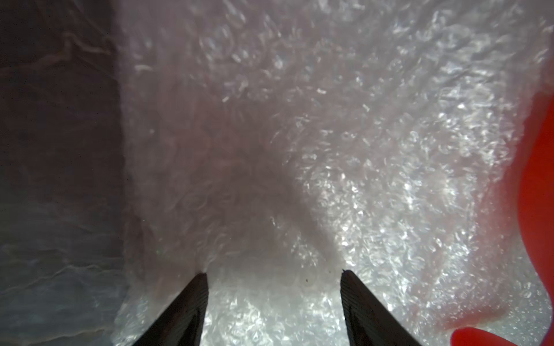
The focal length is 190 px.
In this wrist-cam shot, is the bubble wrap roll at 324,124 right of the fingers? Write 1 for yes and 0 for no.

1

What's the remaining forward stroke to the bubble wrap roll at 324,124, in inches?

1.0

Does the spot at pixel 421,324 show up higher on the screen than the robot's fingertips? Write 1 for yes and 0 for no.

0

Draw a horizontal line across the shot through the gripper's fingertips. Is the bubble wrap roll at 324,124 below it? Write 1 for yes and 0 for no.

0

